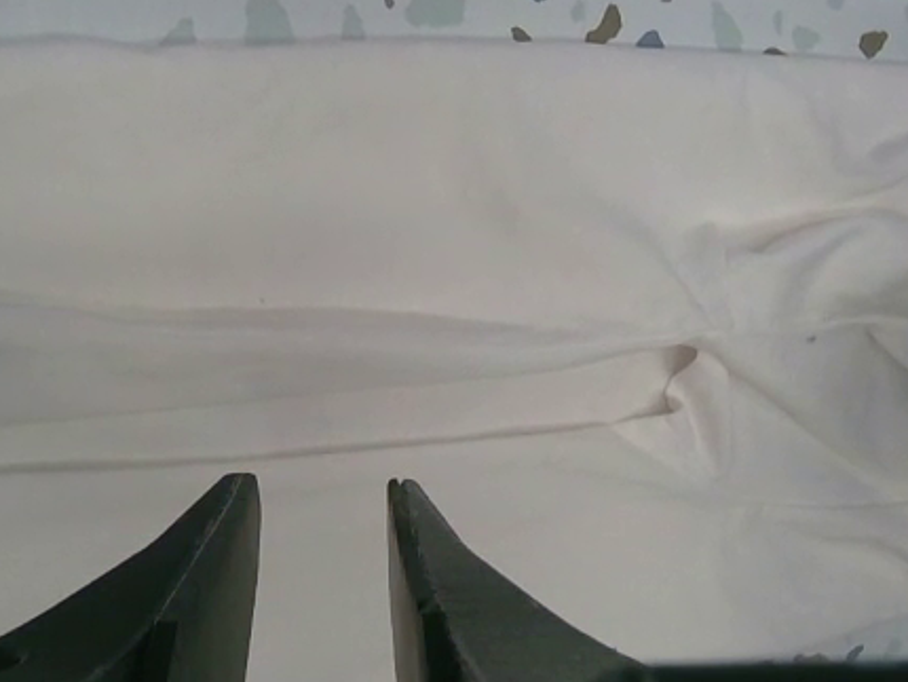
Operator: side-to-side offset of the white cloth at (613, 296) from fingertips
Give it in centimetres.
Robot: right 9.8
Operator: What advance is still needed to bring the fingertips level with the white cloth in centimetres? Leave out the unit.
Robot: 13.2
